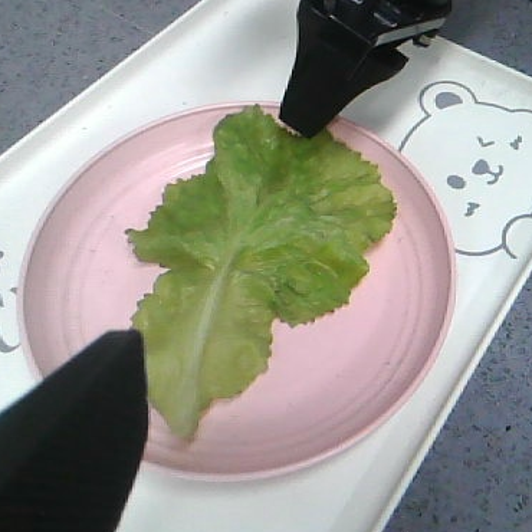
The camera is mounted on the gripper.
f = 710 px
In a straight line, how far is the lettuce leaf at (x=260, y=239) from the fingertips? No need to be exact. approx. 22 centimeters
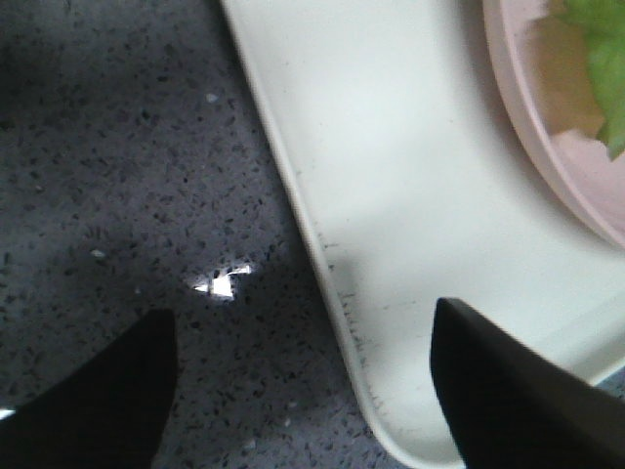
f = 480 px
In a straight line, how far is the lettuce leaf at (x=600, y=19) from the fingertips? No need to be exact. approx. 15 centimeters
